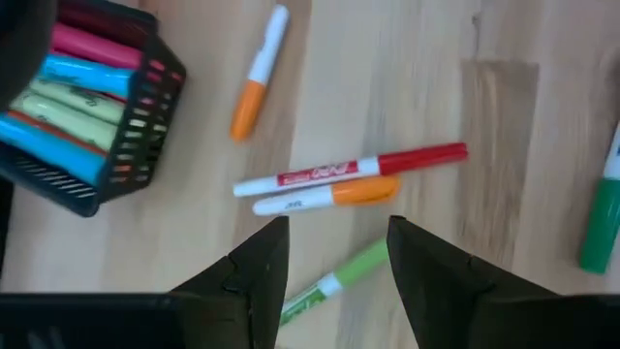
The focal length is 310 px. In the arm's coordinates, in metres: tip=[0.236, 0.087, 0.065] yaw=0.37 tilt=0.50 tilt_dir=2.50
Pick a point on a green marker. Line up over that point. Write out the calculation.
Green marker: pixel (366, 261)
Going straight down, the gripper lands at: (367, 219)
Error right in the picture ≈ 0.000 m
Error up in the picture ≈ -0.023 m
Picture right, in the arm's axes = (cos(yaw), sin(yaw)) = (cos(0.37), sin(0.37)) = (0.932, 0.362)
Picture up, in the arm's axes = (-sin(yaw), cos(yaw)) = (-0.362, 0.932)
Move = error right * picture right + error up * picture up = 0.000 * (0.932, 0.362) + (-0.023) * (-0.362, 0.932) = (0.008, -0.021) m
Goal = tip + move = (0.236, 0.087) + (0.008, -0.021) = (0.244, 0.066) m
Length of the move = sqrt(0.008^2 + (-0.021)^2) = 0.022 m
Already lined up (within 0.02 m)? 0.022 >= 0.02, so no
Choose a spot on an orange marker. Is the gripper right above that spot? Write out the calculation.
Orange marker: pixel (373, 190)
Going straight down, the gripper lands at: (367, 219)
Error right in the picture ≈ 0.004 m
Error up in the picture ≈ 0.017 m
Picture right, in the arm's axes = (cos(yaw), sin(yaw)) = (cos(0.37), sin(0.37)) = (0.932, 0.362)
Picture up, in the arm's axes = (-sin(yaw), cos(yaw)) = (-0.362, 0.932)
Move = error right * picture right + error up * picture up = 0.004 * (0.932, 0.362) + 0.017 * (-0.362, 0.932) = (-0.002, 0.017) m
Goal = tip + move = (0.236, 0.087) + (-0.002, 0.017) = (0.234, 0.104) m
Length of the move = sqrt((-0.002)^2 + 0.017^2) = 0.017 m
Lined up (within 0.02 m)? 0.017 < 0.02, so yes
